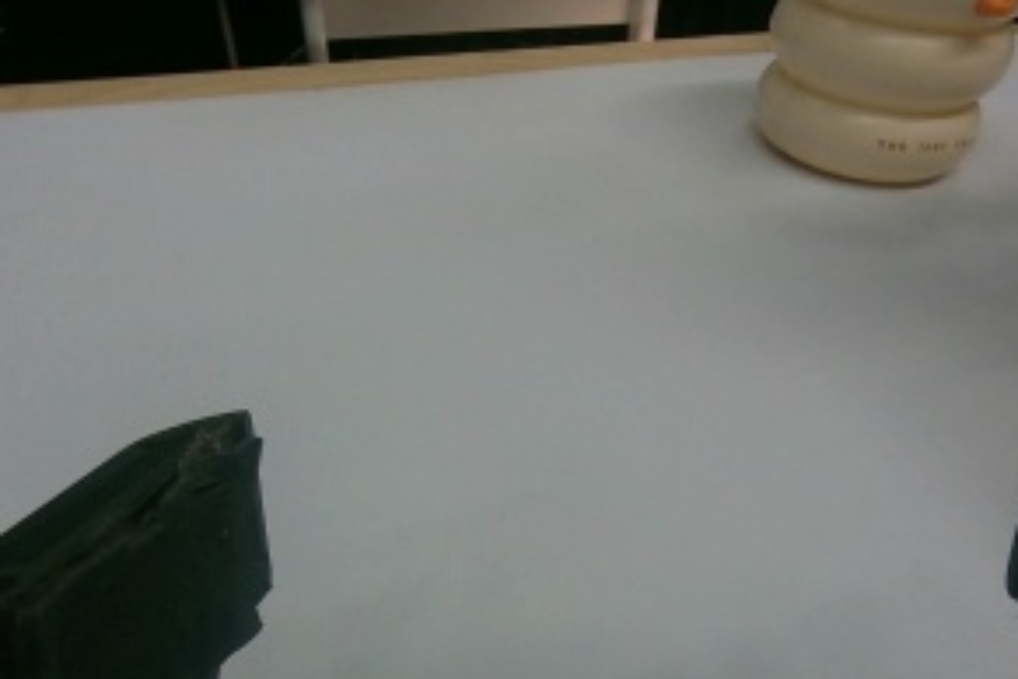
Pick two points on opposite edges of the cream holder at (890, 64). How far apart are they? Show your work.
Real span: about 9.4 cm
Opposite edges: (760, 91), (988, 91)
Apparent span = 988 - 760 = 228 px
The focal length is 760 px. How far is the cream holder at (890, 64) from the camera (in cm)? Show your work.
Distance = focal length * real span / apparent span = 760 * 9.4 / 228 = 31.3 cm
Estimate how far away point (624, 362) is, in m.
0.235
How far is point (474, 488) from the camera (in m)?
0.194
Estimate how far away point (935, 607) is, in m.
0.176
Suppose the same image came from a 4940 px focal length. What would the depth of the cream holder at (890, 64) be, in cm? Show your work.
Distance = focal length * real span / apparent span = 4940 * 9.4 / 228 = 203.7 cm
